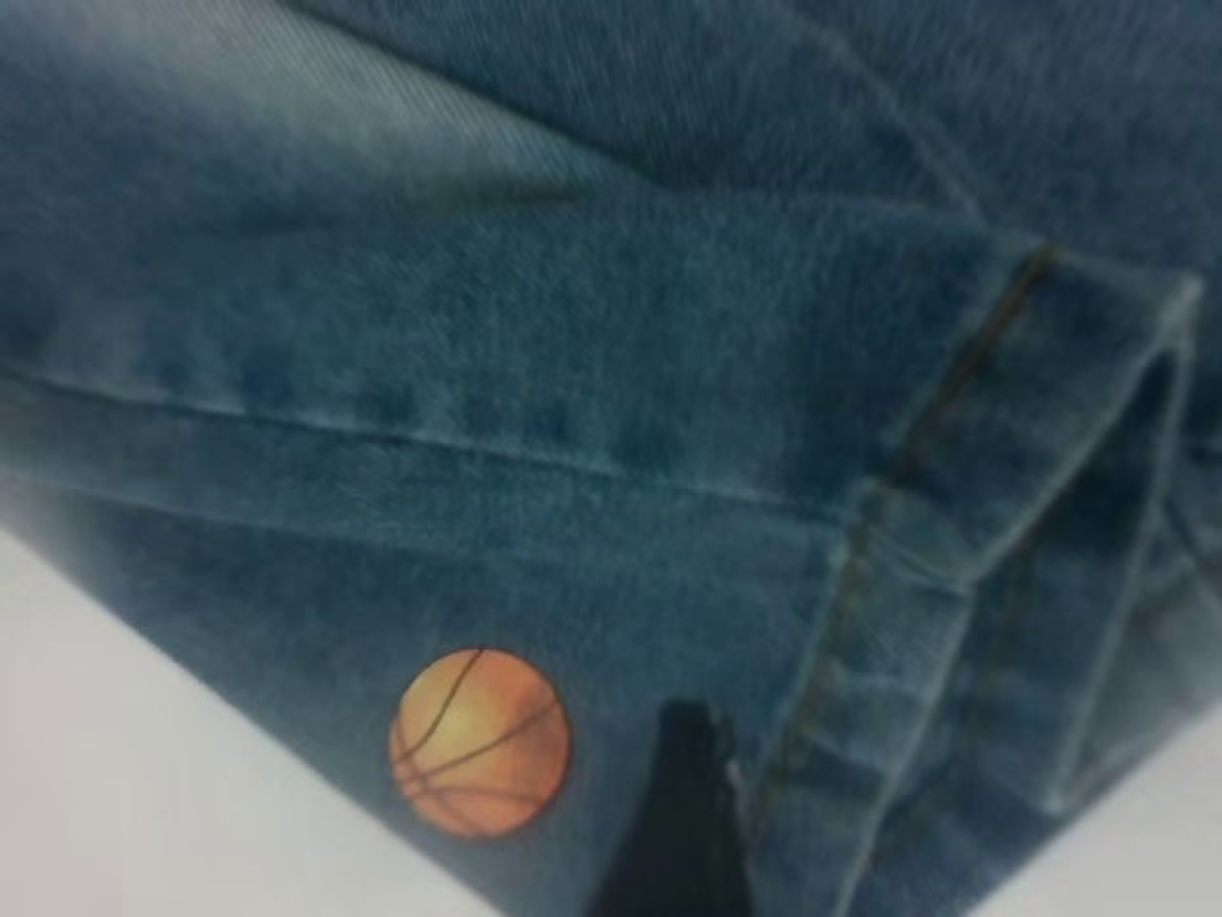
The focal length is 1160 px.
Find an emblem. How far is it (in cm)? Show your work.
Pixel: (480, 740)
Edges: (414, 807), (545, 676)
Size in pixels = sqrt((545 - 414)^2 + (807 - 676)^2) = 185 px
Real size: about 3.6 cm
Depth = focal length * real size / size in pixels = 1160 * 3.6 / 185 = 22.6 cm
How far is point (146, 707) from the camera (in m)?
0.220
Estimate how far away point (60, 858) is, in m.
0.221
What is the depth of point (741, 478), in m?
0.201
